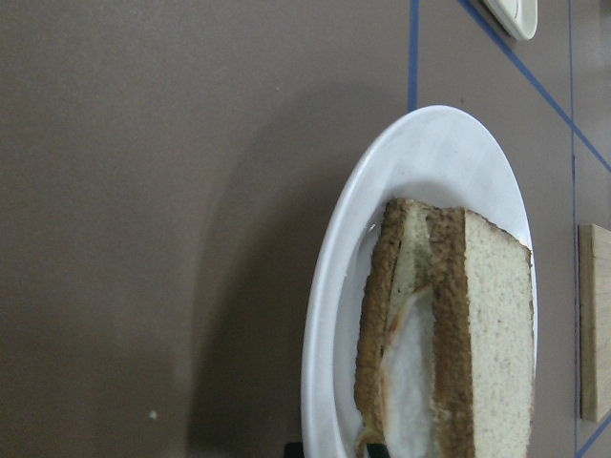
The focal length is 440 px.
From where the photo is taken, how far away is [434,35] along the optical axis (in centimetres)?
27.8

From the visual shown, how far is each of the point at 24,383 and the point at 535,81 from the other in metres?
0.482

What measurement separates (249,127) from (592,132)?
2.184 ft

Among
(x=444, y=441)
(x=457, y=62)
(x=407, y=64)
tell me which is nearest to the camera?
(x=444, y=441)

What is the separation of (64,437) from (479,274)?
0.529 ft

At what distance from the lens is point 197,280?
5.67 inches

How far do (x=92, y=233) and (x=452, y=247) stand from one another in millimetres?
133

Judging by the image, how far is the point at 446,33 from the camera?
29.2cm

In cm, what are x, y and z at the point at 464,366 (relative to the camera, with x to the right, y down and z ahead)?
(6.2, 5.3, 17.4)

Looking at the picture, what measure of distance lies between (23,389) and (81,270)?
31 mm

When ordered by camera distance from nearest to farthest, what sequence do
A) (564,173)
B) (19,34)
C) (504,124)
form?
(19,34) → (504,124) → (564,173)

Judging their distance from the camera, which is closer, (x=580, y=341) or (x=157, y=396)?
(x=157, y=396)

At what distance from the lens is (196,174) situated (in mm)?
145

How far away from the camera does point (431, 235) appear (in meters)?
0.189

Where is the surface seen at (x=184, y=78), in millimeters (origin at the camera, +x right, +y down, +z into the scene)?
(-39, -50, 144)

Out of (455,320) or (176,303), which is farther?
(455,320)

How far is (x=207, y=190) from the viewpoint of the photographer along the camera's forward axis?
14.9 centimetres

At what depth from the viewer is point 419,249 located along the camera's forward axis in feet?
0.645

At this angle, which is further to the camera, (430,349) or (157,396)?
(430,349)

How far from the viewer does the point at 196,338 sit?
5.63 inches

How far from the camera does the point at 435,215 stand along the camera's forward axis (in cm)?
18.8

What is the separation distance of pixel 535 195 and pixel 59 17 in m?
0.423

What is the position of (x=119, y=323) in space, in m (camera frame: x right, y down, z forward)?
(-0.052, 0.026, 0.125)
